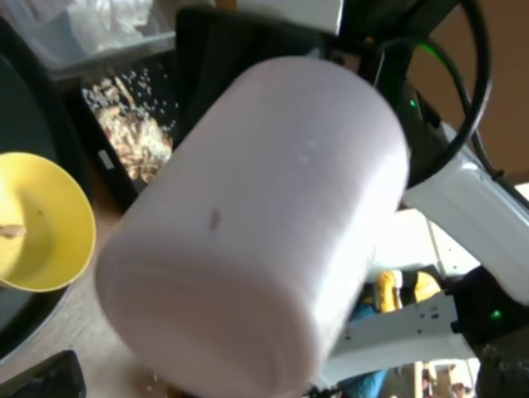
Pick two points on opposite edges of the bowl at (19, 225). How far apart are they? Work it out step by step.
Real size ≈ 11.5 cm
Edges: (9, 286), (31, 155)
Apparent size = √((31 − 9)² + (286 − 155)²) = 133 px
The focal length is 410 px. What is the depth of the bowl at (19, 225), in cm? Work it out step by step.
Depth = focal length × real size / apparent size = 410 × 11.5 / 133 = 35.5 cm
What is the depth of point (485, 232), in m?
0.334
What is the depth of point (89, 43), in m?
0.495
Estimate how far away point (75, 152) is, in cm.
43.8
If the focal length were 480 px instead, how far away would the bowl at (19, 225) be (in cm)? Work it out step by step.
Depth = focal length × real size / apparent size = 480 × 11.5 / 133 = 41.5 cm
